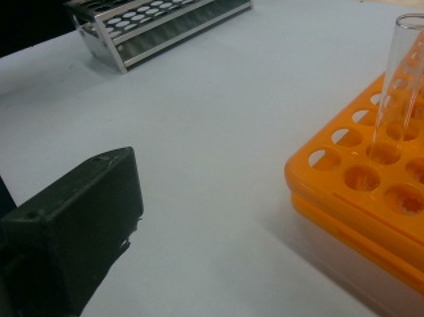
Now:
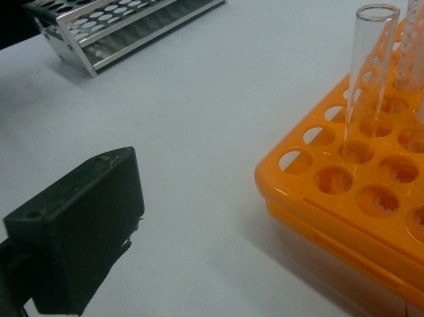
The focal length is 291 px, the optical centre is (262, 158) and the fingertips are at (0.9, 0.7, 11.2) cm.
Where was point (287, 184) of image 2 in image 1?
[316, 179]
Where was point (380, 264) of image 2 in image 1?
[405, 259]
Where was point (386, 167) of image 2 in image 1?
[412, 168]
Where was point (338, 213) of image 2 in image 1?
[366, 209]
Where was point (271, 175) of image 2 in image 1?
[300, 170]
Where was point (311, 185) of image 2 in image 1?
[339, 182]
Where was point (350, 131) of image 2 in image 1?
[378, 134]
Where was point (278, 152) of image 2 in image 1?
[307, 149]
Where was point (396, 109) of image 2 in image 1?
[422, 116]
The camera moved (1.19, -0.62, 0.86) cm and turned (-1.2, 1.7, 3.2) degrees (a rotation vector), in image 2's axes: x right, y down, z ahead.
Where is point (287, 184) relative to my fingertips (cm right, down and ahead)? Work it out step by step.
Match in image 1: (316, 179)
Lens distortion: small
With the camera's turn undone = (316, 179) rotated by (1.2, -1.7, -3.2) degrees = (308, 170)
Disparity in x = 308 − 287 = 21 px
Pixels from centre = 308 − 262 = 46 px
Depth = (focal length × move right − pixels from centre × move ahead) / disparity = (291 × 1.19 − 46 × 0.86) / 21 = (346.29 − 39.56) / 21 = 306.73 / 21 = 14.6 cm
Right of the camera = (x − centre x) × depth / focal length = (287 − 262) × 14.6 / 291 = 1.3 cm
Down from the camera = (y − centre y) × depth / focal length = (184 − 158) × 14.6 / 291 = 1.3 cm
From the fingertips = (right, down, depth) − fingertips = (1.3, 1.3, 14.6) − (0.9, 0.7, 11.2) = (0.4, 0.6, 3.4) cm
If I closed now, would that point be between the fingertips? no
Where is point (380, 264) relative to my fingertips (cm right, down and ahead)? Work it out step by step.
Match in image 1: (405, 259)
Lens distortion: small
With the camera's turn undone = (405, 259) rotated by (1.2, -1.7, -3.2) degrees = (399, 243)
Disparity in y = 243 − 264 = -21 px
Pixels from centre = 243 − 158 = 85 px
Depth = (focal length × move down − pixels from centre × move ahead) / disparity = (291 × (-0.62) − 85 × 0.86) / (-21) = (-180.42 − 73.1) / (-21) = -253.52 / (-21) = 12.1 cm
Right of the camera = (x − centre x) × depth / focal length = (380 − 262) × 12.1 / 291 = 4.9 cm
Down from the camera = (y − centre y) × depth / focal length = (264 − 158) × 12.1 / 291 = 4.4 cm
From the fingertips = (right, down, depth) − fingertips = (4.9, 4.4, 12.1) − (0.9, 0.7, 11.2) = (4.0, 3.7, 0.9) cm
If I closed now, would that point be between the fingertips? no
